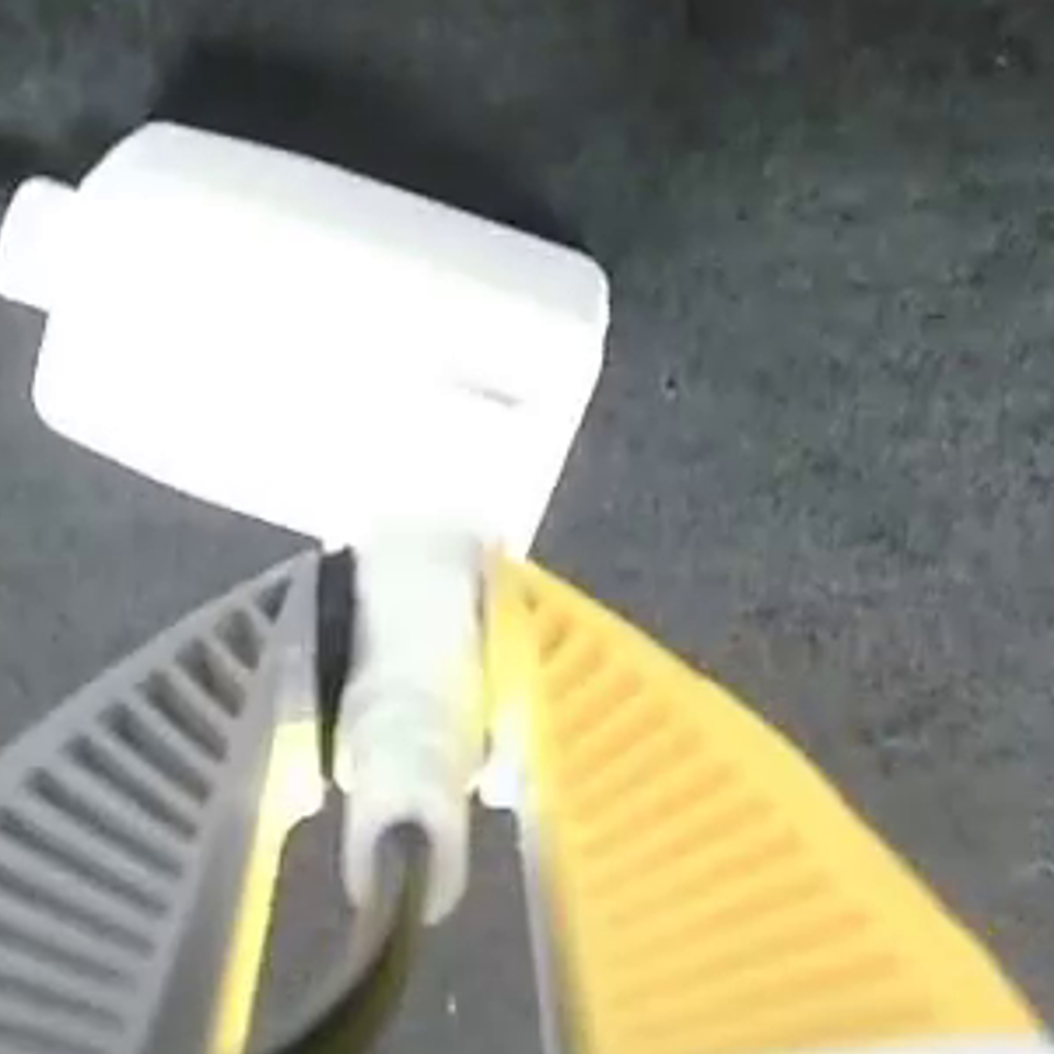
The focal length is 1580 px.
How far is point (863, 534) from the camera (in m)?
0.174
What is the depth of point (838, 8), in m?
0.152
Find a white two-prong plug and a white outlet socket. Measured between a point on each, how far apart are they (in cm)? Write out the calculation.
White two-prong plug: at (407, 744), depth ≈ 11.7 cm
White outlet socket: at (309, 355), depth ≈ 14.9 cm
Difference across the image ≈ 3.0 cm
Depth difference = 14.9 - 11.7 = 3.2 cm
Straight-line distance = √(difference across the image² + depth difference²) = √(3.0² + 3.2²) = 4.4 cm
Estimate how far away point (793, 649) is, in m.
0.180
